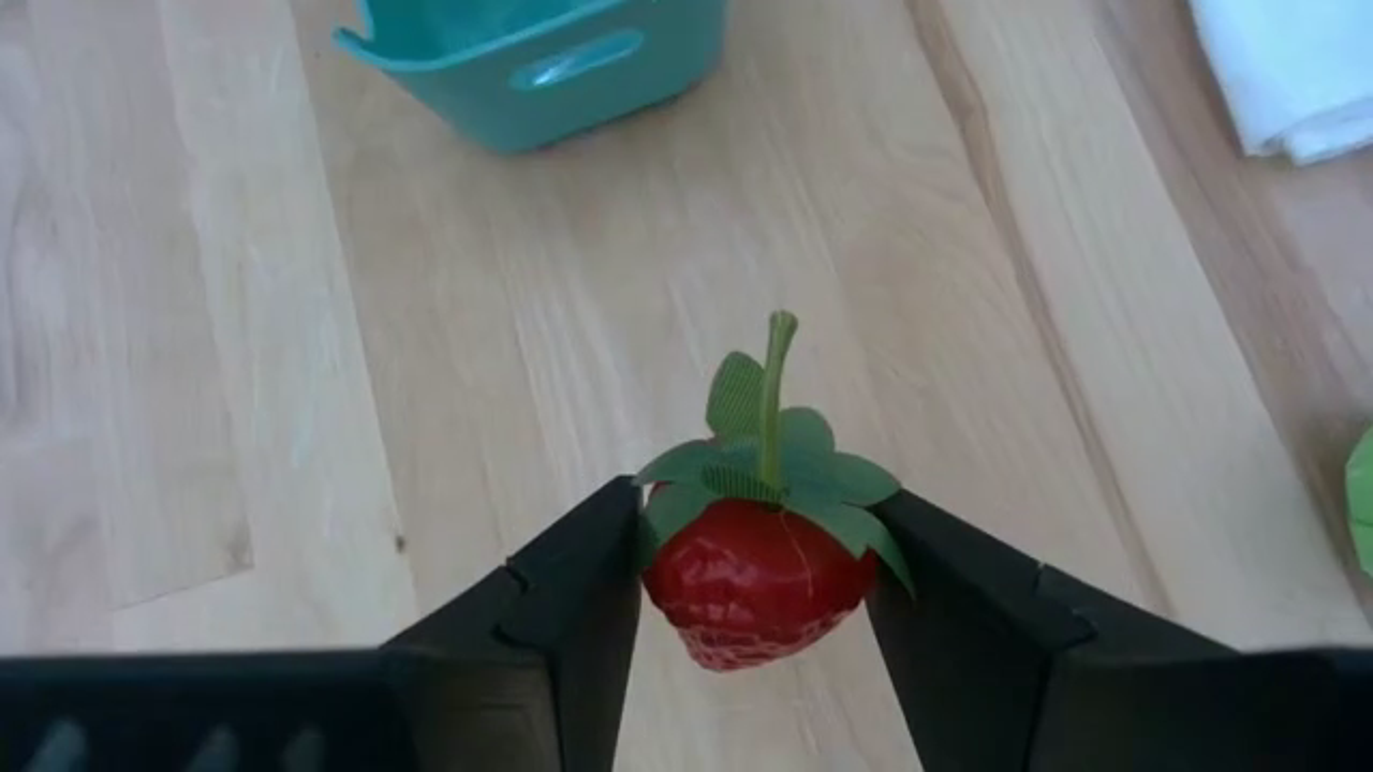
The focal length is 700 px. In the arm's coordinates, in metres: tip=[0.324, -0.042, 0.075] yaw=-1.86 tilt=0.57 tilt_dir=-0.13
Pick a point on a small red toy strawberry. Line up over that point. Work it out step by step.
Small red toy strawberry: pixel (749, 590)
Going straight down, the gripper lands at: (756, 513)
Offset right in the picture: about -0.001 m
Offset up in the picture: about -0.010 m
Picture right, in the arm's axes = (cos(yaw), sin(yaw)) = (cos(-1.86), sin(-1.86)) = (-0.285, -0.958)
Picture up, in the arm's axes = (-sin(yaw), cos(yaw)) = (0.958, -0.285)
Move = offset right * picture right + offset up * picture up = -0.001 * (-0.285, -0.958) + (-0.010) * (0.958, -0.285) = (-0.009, 0.004) m
Goal = tip + move = (0.324, -0.042) + (-0.009, 0.004) = (0.315, -0.038) m
Length of the move = sqrt((-0.009)^2 + 0.004^2) = 0.010 m
Lined up already (within 0.02 m)? 0.010 < 0.02, so yes
